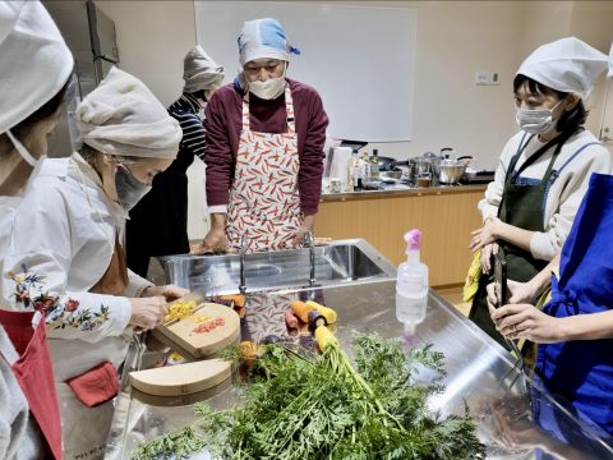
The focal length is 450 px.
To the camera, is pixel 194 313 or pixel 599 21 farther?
pixel 599 21

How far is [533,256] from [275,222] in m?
1.02

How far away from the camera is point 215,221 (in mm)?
1906

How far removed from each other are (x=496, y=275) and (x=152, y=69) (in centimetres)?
384

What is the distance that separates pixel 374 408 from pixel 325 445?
0.37 ft

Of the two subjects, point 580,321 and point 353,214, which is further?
point 353,214

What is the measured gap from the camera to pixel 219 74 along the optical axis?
2295 millimetres

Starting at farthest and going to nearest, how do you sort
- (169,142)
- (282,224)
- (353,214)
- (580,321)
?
(353,214) → (282,224) → (169,142) → (580,321)

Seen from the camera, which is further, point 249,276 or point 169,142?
point 249,276

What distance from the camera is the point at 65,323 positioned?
3.19 feet

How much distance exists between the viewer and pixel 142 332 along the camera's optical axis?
1.18m

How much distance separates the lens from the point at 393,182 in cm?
345

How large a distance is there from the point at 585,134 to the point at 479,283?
1.96 feet

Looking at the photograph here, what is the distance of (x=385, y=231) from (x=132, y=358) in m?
2.43

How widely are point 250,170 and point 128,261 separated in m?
0.85

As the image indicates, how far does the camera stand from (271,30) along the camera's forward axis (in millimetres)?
1715

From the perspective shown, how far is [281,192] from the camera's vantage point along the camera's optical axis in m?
1.92

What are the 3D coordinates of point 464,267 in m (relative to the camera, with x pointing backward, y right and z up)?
(-3.48, 1.25, -0.30)

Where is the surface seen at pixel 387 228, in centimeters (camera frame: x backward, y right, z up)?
(-327, 60, 1)

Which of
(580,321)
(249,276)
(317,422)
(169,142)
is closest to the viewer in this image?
(317,422)

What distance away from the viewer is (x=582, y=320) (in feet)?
2.96

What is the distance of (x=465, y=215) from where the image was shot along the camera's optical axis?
3.36 metres

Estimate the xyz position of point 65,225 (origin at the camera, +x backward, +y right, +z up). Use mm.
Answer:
(-1009, -530, 10)
